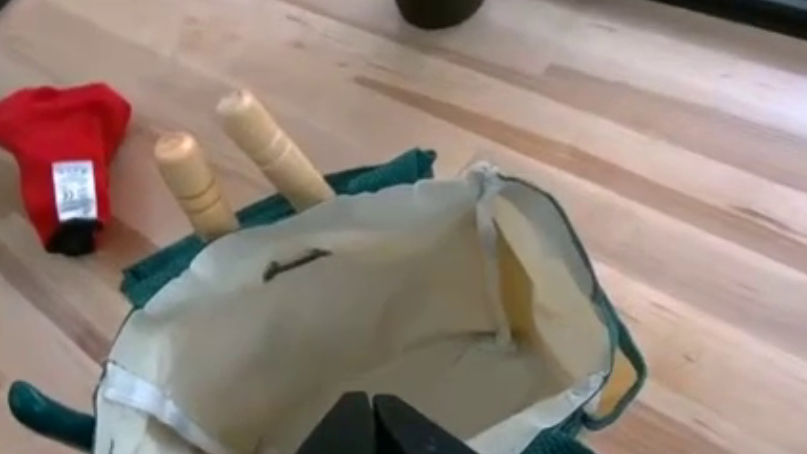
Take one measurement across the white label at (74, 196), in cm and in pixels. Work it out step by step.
Physical size: about 3.7 cm
Endpoints: (72, 163), (76, 218)
Apparent size = sqrt((76 - 72)^2 + (218 - 163)^2) = 55 px
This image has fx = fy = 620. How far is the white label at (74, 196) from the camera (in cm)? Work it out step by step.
Distance from the camera = focal length * physical size / apparent size = 620 * 3.7 / 55 = 41.7 cm
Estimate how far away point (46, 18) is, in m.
0.594
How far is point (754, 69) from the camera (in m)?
0.366
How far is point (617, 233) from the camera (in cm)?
34.9
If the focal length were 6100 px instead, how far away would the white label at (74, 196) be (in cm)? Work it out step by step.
Distance from the camera = focal length * physical size / apparent size = 6100 * 3.7 / 55 = 410.4 cm
